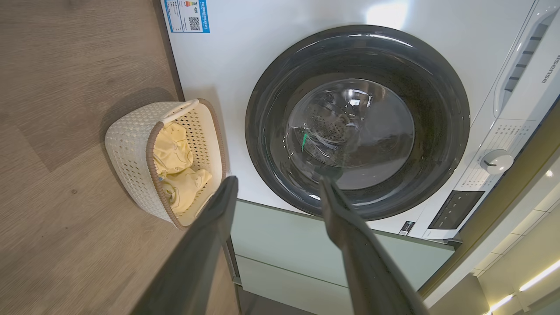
Is the camera more than 30in away from the spot at (368, 16)? (Y/N) N
Is the camera more than 30in away from the spot at (498, 43)? (Y/N) N
Is the camera more than 20in away from the spot at (131, 138)? (Y/N) N
Is the camera more than 40in away from the spot at (176, 223)? (Y/N) N
Is the camera more than 30in away from the spot at (433, 169)? (Y/N) N
Is the camera more than 30in away from the spot at (487, 118)? (Y/N) N
